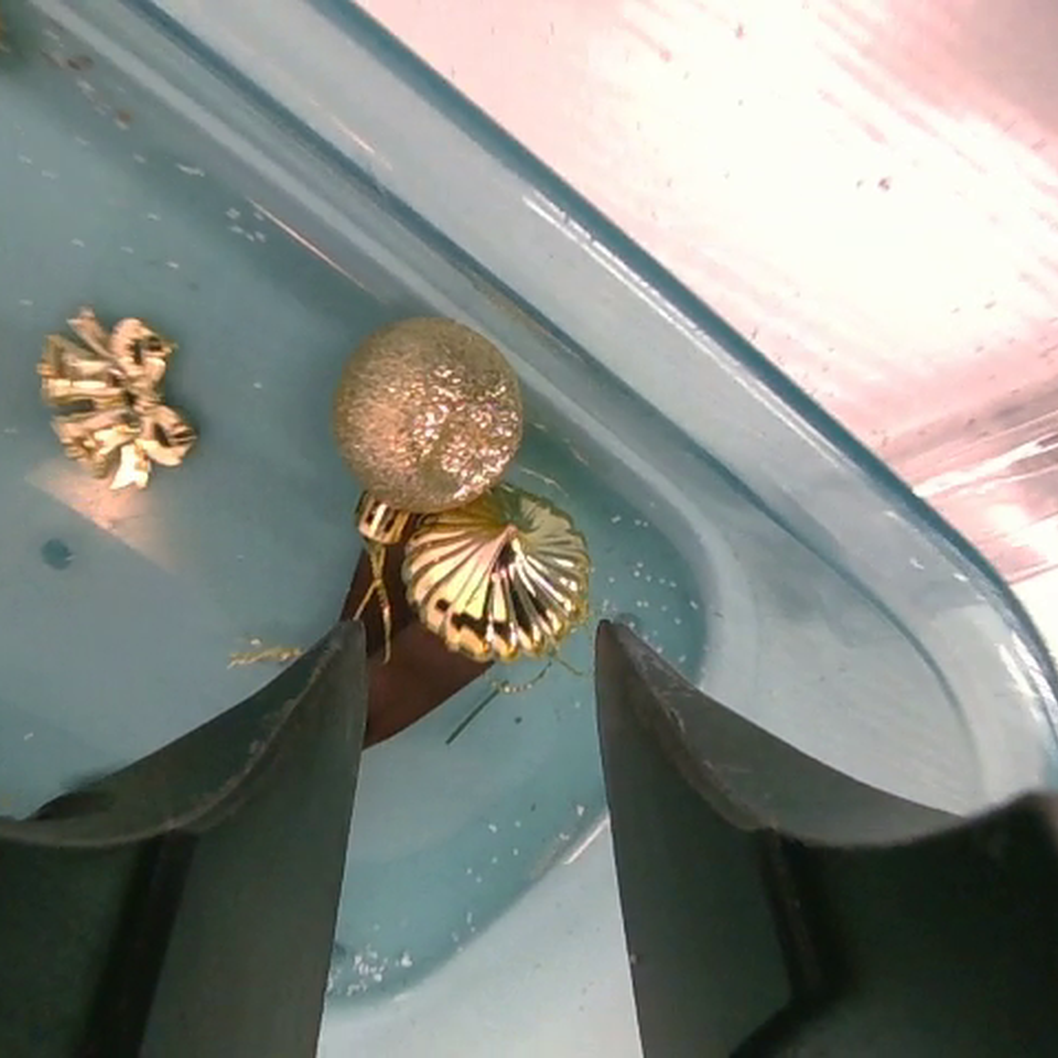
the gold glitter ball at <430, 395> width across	35 mm
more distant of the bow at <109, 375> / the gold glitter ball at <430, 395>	the bow
